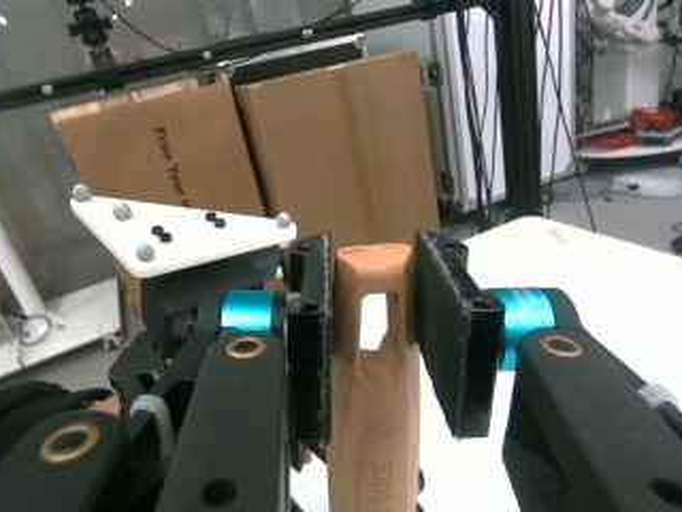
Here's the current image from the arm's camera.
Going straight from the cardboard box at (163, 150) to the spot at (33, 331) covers 114 centimetres.
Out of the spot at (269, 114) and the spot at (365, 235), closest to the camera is the spot at (269, 114).
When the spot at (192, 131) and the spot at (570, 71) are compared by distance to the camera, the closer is the spot at (192, 131).
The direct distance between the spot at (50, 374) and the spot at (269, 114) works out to 135 centimetres.
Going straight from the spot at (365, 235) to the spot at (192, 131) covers 76 centimetres.
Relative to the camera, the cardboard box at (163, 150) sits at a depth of 148 centimetres.
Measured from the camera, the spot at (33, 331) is 197 centimetres away.
